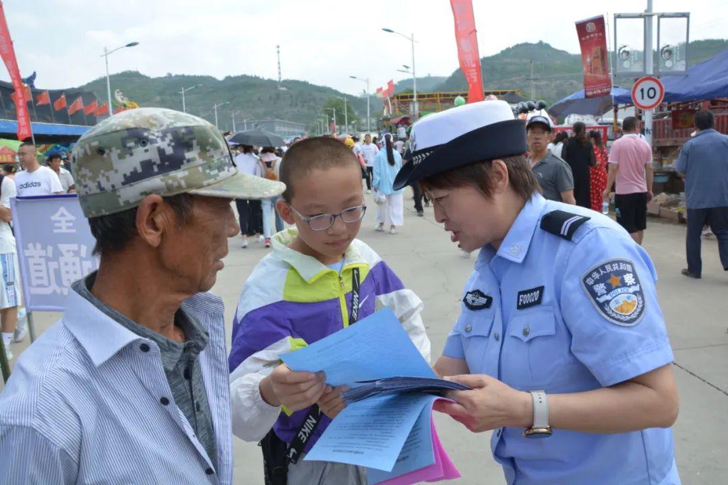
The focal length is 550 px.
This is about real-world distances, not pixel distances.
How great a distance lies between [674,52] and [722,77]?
1.24 metres

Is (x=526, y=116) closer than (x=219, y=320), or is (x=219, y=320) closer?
(x=219, y=320)

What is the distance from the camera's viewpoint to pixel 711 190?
6273mm

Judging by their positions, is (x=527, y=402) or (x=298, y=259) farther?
(x=298, y=259)

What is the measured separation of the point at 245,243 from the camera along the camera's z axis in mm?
9422

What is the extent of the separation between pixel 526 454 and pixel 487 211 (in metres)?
0.60

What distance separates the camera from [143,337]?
1.12m

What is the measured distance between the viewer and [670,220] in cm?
985

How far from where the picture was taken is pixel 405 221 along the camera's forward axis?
37.7 feet

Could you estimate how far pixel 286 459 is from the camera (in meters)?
1.83

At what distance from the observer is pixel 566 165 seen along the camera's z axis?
17.9 ft

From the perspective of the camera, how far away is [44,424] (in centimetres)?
93

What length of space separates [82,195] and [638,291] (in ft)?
3.83

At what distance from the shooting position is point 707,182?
247 inches

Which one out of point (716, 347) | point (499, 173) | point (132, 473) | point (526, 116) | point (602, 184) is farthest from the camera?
point (602, 184)

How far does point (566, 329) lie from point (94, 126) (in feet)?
3.68

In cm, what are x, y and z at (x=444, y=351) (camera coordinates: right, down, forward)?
(25, 34, 171)

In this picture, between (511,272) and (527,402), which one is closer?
(527,402)

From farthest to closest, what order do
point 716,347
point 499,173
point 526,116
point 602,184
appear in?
point 602,184
point 526,116
point 716,347
point 499,173

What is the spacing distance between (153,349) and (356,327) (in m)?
0.41

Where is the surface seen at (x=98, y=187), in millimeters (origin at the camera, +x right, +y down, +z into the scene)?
(-521, -108, 1083)

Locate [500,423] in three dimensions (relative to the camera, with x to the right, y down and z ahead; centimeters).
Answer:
(29, 38, 118)

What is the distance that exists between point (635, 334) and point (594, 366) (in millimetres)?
107
